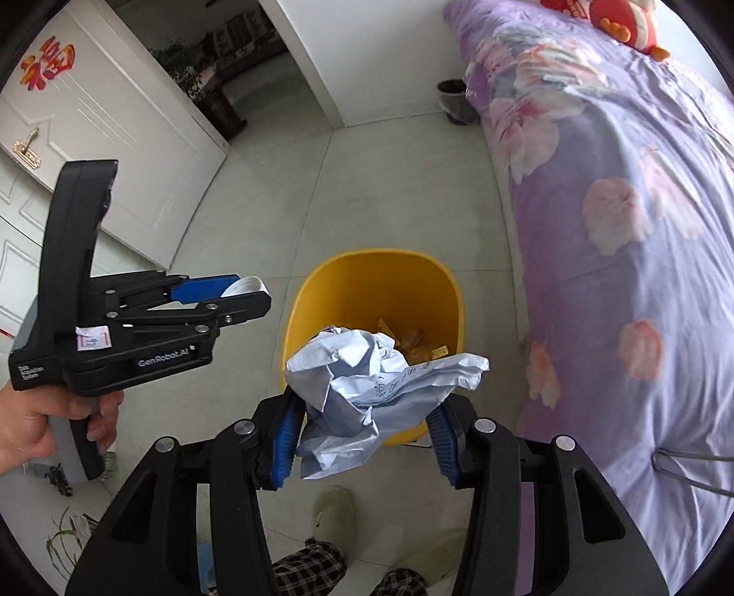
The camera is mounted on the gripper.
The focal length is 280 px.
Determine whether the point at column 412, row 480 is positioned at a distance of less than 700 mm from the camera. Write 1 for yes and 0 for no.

1

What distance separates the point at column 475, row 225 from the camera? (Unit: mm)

744 mm.

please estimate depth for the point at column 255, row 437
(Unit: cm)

7 cm.

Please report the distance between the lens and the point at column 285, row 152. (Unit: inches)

47 in.

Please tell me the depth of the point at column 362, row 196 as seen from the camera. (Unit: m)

0.91 m.

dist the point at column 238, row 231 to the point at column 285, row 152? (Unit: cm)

47 cm.

